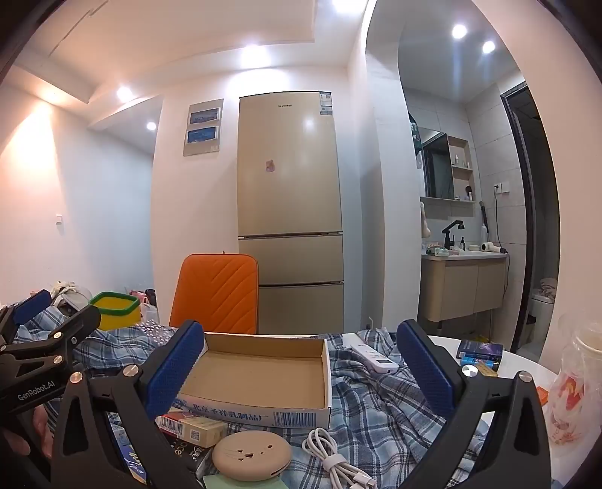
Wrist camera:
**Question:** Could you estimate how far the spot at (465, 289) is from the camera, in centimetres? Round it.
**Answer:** About 121cm

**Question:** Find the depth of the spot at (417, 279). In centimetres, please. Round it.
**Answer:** About 122cm

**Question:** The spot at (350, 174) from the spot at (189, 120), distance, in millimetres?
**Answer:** About 1419mm

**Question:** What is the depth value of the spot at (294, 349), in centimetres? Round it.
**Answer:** About 40cm

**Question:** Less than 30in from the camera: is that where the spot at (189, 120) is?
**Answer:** Nope

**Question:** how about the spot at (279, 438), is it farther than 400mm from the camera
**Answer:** Nope

